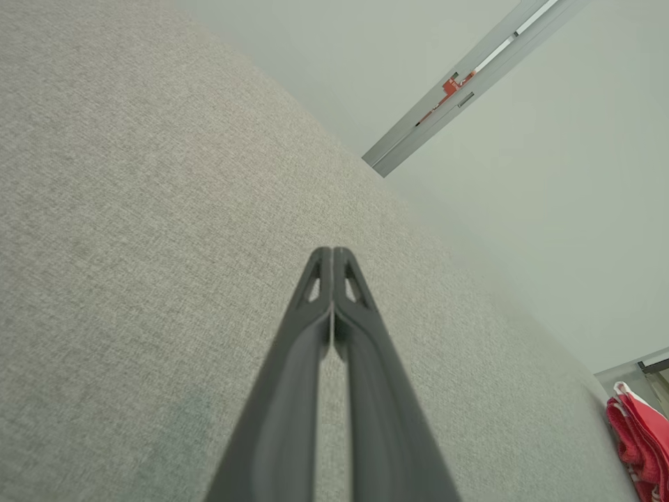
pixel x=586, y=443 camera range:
40.5 cm
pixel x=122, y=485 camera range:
12.2 cm
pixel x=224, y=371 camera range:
16.5 cm
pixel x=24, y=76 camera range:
17.3 cm
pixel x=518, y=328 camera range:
45.3 cm
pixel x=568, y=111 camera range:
64.3 cm
